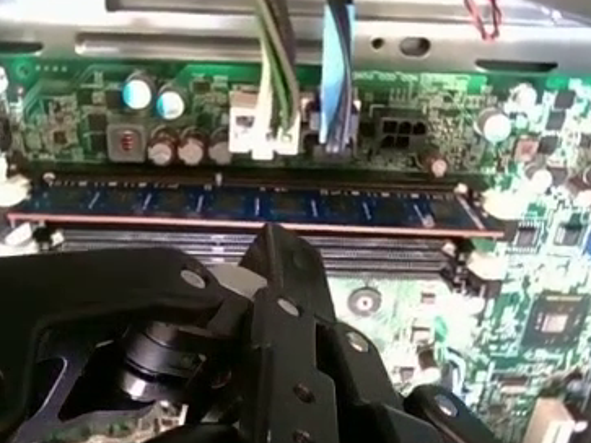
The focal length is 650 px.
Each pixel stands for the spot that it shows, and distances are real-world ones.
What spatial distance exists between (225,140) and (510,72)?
0.288 feet

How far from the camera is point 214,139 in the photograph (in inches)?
7.56

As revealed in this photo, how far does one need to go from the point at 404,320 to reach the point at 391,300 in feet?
0.033

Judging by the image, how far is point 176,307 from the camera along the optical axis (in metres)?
0.101

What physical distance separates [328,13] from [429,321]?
117 millimetres

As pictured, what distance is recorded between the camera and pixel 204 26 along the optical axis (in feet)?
0.643

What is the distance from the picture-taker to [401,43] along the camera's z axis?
0.205 metres

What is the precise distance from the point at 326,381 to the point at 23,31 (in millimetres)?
148

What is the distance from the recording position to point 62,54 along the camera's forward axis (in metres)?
0.192

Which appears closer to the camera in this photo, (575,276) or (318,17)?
(318,17)

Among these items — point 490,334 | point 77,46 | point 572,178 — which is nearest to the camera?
point 77,46

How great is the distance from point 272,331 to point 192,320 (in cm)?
1.3

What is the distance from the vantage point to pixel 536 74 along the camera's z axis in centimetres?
20.2

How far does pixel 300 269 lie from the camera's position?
0.465 feet

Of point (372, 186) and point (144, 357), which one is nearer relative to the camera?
point (144, 357)

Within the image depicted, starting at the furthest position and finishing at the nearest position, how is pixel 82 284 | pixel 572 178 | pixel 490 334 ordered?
pixel 490 334 → pixel 572 178 → pixel 82 284

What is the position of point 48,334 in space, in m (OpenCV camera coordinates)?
(-0.032, 0.015, 0.081)

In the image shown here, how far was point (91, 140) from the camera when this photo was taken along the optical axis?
0.197 metres

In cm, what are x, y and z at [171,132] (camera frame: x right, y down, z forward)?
(-3.7, -2.6, 19.4)

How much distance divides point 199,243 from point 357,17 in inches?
3.29

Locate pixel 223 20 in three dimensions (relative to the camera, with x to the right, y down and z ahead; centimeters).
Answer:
(-2.2, -5.9, 19.6)

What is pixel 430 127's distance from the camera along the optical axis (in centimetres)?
20.5

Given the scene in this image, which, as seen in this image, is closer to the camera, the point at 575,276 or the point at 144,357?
the point at 144,357
